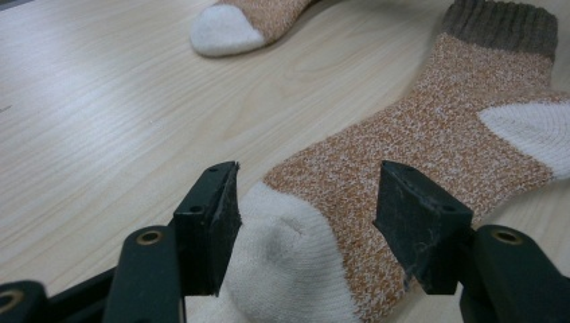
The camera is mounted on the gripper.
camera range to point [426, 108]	19.5 cm
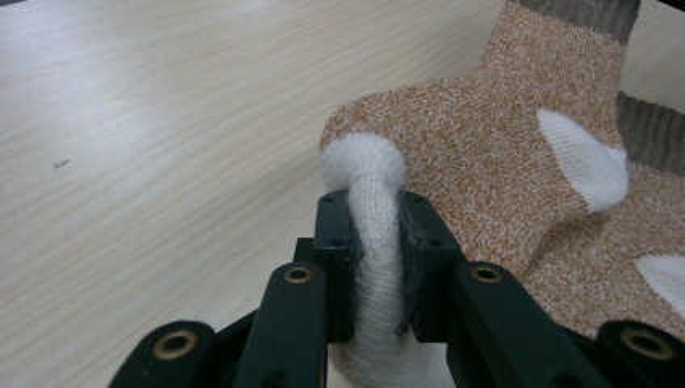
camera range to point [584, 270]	18.1 cm
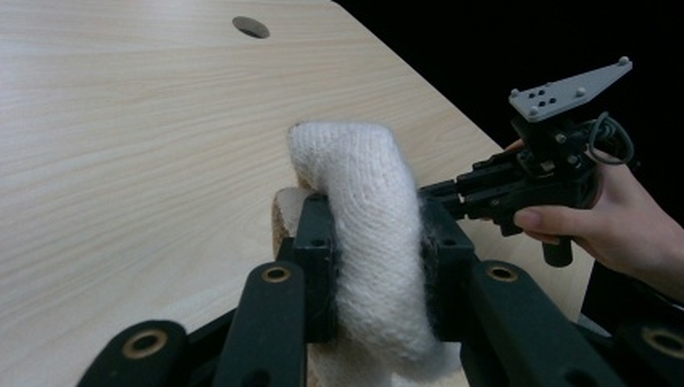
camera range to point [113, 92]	28.7 cm
